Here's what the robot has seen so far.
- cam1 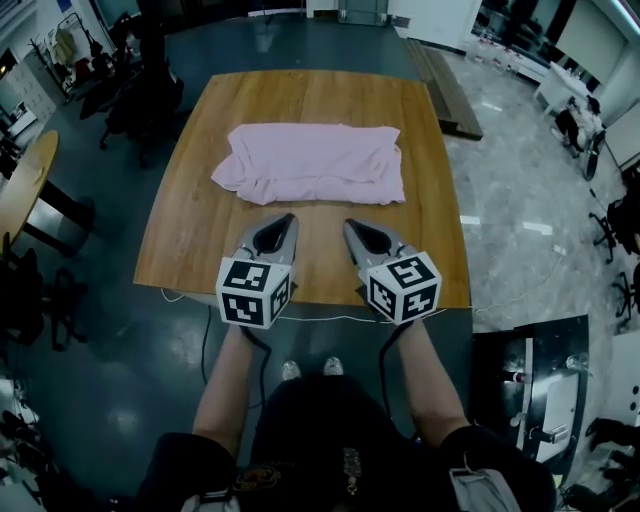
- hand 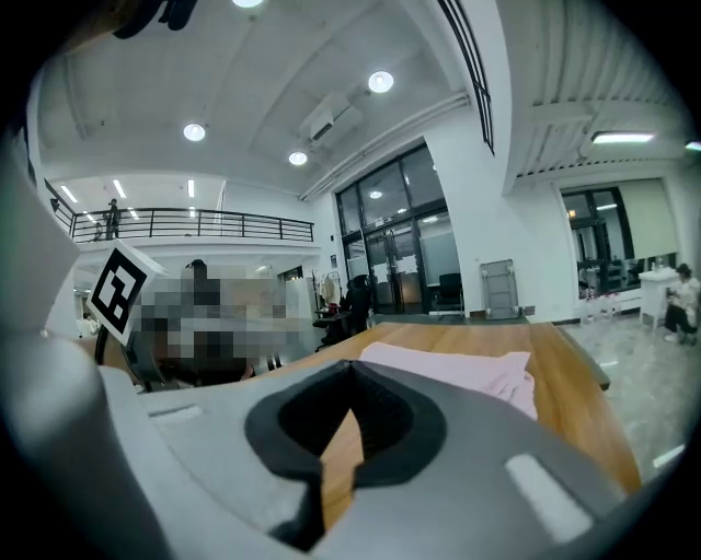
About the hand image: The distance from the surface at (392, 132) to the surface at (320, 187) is 10 ft.
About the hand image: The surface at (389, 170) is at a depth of 14 ft.
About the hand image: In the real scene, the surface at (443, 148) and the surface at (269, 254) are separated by 18 ft, point to point.
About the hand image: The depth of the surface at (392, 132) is 11 ft.
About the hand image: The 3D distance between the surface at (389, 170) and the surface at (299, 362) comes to 18 ft.
